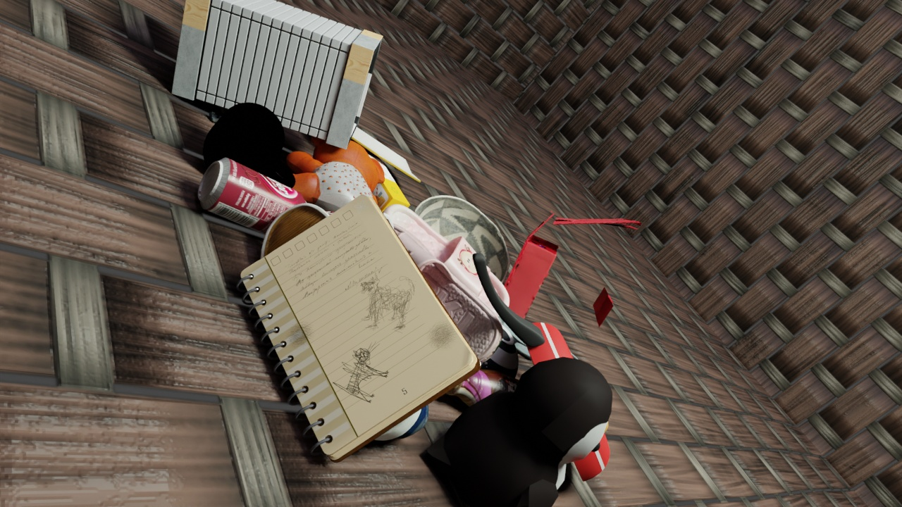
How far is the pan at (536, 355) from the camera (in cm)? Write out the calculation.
Edges: (482, 253), (595, 476)
Real size ≈ 31.1 cm
Size in pixels = √((595 − 482)² + (476 − 253)²) = 250 px
Focal length ≈ 650 px
Distance = focal length × real size / size in pixels = 650 × 31.1 / 250 = 80.9 cm
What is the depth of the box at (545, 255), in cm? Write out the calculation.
Edges: (514, 313), (633, 219)
Real size ≈ 25.0 cm
Size in pixels = √((633 − 514)² + (313 − 219)²) = 152 px
Distance = focal length × real size / size in pixels = 650 × 25.0 / 152 = 106.9 cm
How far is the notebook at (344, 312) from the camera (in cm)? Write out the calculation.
Edges: (290, 239), (407, 416)
Real size ≈ 20.2 cm
Size in pixels = √((407 − 290)² + (416 − 239)²) = 212 px
Distance = focal length × real size / size in pixels = 650 × 20.2 / 212 = 61.9 cm
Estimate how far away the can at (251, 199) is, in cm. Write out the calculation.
Edges: (212, 162), (301, 203)
Real size ≈ 11.4 cm
Size in pixels = √((301 − 212)² + (203 − 162)²) = 98 px
Distance = focal length × real size / size in pixels = 650 × 11.4 / 98 = 75.6 cm
